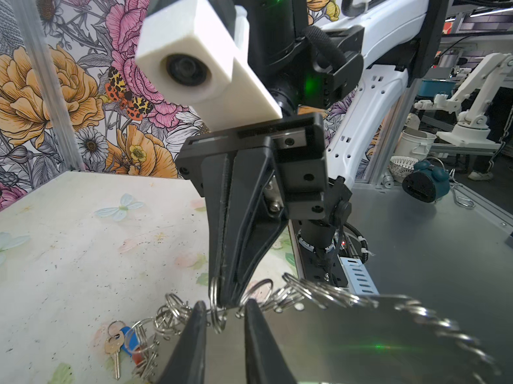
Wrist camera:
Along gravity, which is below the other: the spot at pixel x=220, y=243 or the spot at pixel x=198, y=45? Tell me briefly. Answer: The spot at pixel x=220, y=243 is lower.
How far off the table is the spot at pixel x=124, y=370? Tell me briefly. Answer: It's 0.0 cm up.
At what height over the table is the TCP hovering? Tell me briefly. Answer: The tips are 23.5 cm up.
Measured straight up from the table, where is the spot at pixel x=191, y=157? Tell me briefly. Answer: It's 26.8 cm up.
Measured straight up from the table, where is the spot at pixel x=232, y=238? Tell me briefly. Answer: Its height is 24.8 cm.
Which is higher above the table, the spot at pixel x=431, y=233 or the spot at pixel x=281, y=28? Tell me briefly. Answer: It's the spot at pixel x=281, y=28.
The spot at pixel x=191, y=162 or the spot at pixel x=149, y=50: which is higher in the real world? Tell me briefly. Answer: The spot at pixel x=149, y=50 is higher.
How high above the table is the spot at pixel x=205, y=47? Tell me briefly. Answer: It's 32.7 cm up.
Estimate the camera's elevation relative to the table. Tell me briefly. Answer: It's 32.6 cm up.
